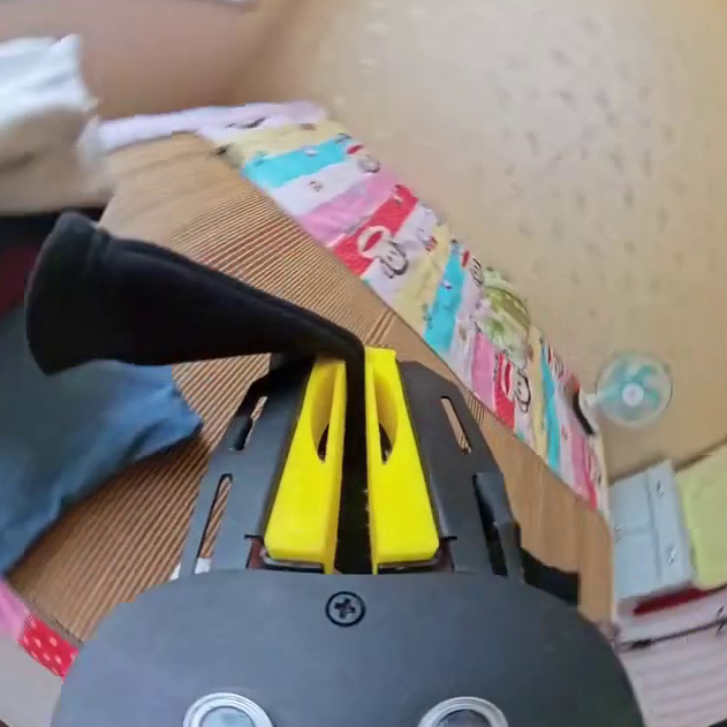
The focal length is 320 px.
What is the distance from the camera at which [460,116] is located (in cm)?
106.0

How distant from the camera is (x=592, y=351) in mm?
1496

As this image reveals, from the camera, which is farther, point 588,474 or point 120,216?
point 588,474

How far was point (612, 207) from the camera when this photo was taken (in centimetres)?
103.3

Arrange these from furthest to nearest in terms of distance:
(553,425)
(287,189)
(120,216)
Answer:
(553,425), (287,189), (120,216)

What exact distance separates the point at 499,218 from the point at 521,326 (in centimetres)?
49.0

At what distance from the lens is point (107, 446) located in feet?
1.04

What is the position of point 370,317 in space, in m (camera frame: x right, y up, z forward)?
(0.017, 0.111, 0.776)

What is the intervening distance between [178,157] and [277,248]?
14.75 inches

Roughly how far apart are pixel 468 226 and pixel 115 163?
134.5 centimetres

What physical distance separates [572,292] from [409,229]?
34.26 inches

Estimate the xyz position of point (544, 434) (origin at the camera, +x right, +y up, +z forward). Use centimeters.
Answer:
(68.0, -27.0, 109.4)

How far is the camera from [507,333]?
1.19 m

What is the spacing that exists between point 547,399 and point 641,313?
0.72 m

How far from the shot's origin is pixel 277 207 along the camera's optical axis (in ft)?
2.51

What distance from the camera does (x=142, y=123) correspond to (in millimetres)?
598

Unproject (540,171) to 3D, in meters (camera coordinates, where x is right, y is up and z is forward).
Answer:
(0.733, 0.786, 1.075)

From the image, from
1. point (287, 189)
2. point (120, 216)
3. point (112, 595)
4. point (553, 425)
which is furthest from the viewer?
point (553, 425)

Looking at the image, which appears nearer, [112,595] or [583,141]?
[112,595]

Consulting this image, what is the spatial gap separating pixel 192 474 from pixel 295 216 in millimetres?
673

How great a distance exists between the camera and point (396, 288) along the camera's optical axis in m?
0.91

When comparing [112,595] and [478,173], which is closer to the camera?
[112,595]

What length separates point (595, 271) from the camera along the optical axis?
123.7 cm
